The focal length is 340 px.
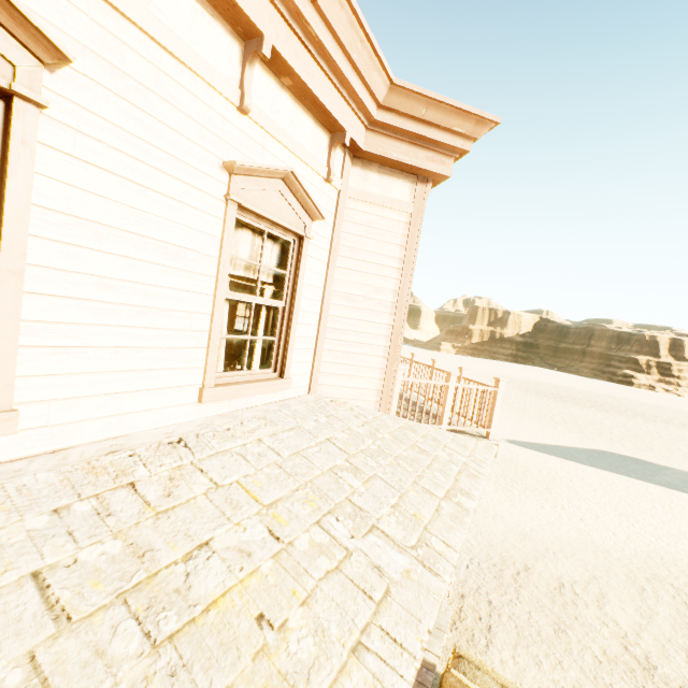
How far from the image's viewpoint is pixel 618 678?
5.57 m

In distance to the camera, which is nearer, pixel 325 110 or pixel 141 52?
pixel 141 52

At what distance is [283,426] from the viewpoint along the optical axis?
358cm

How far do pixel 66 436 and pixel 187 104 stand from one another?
8.17 ft

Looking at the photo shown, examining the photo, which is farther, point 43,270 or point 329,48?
point 329,48

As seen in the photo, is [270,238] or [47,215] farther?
[270,238]

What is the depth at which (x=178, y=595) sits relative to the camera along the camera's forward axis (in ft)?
5.48

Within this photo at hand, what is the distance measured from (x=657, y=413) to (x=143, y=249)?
53.8 meters

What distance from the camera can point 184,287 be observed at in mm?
2789

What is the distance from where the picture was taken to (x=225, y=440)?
117 inches

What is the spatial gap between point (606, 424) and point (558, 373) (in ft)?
185

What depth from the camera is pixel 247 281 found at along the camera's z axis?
9.27 metres

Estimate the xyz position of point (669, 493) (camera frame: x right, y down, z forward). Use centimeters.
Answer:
(1352, 624, 1430)

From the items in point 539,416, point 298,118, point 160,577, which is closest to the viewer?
point 160,577

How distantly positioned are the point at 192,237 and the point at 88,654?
2534mm

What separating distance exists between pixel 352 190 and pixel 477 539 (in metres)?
8.92

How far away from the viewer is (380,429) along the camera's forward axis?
14.6 ft

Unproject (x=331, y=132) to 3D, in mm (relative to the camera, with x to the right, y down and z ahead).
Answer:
(-147, -2516, 4098)

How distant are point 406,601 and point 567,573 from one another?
8511 millimetres

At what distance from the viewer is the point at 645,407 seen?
142 feet

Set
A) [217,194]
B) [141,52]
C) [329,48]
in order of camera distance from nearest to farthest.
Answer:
[141,52]
[217,194]
[329,48]

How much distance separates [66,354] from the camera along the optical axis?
7.09 feet

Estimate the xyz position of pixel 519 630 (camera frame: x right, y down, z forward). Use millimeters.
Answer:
(3175, 5176, 6215)
